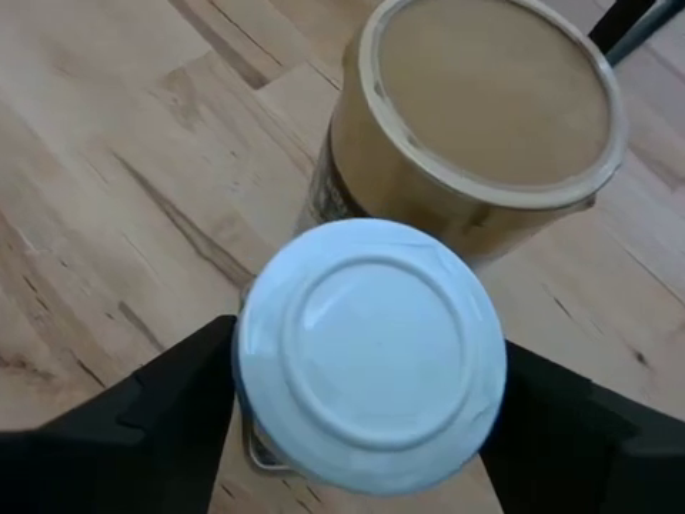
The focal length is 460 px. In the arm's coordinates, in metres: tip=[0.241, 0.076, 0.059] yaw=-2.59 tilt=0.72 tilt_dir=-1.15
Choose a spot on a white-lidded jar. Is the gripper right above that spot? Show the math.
White-lidded jar: pixel (370, 354)
Spot straight below the gripper: (349, 339)
Offset right in the picture ≈ -0.004 m
Offset up in the picture ≈ -0.009 m
Picture right, in the arm's axes = (cos(yaw), sin(yaw)) = (cos(-2.59), sin(-2.59)) = (-0.852, -0.524)
Picture up, in the arm's axes = (-sin(yaw), cos(yaw)) = (0.524, -0.852)
Move = offset right · picture right + offset up · picture up = -0.004 · (-0.852, -0.524) + (-0.009) · (0.524, -0.852) = (-0.001, 0.010) m
Target = tip + move = (0.241, 0.076) + (-0.001, 0.010) = (0.240, 0.086) m
Distance to move = √((-0.001)² + 0.010²) = 0.010 m
Lined up (within 0.02 m)? 0.010 < 0.02, so yes
